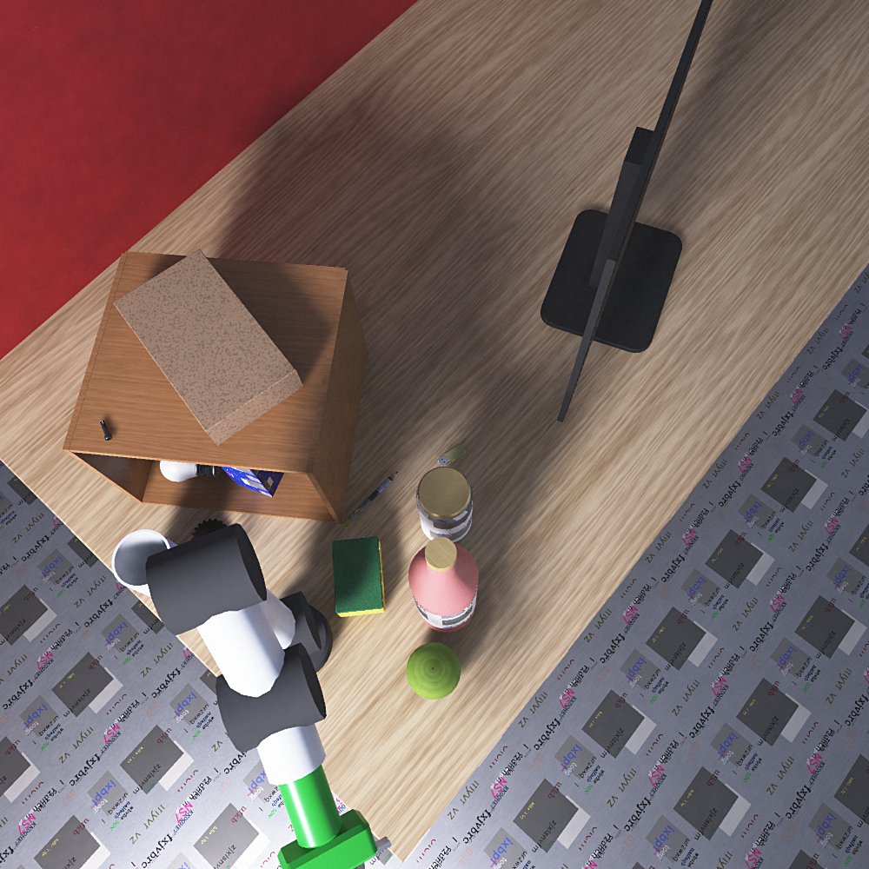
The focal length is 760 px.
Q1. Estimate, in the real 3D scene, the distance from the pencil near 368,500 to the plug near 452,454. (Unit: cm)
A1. 13.1

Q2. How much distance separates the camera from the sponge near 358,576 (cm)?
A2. 97.2

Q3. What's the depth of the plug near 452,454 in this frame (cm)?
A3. 105.9

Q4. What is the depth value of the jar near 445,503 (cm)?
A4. 90.1

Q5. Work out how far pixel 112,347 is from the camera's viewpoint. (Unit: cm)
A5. 89.9

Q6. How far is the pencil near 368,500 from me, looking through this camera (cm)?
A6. 104.0

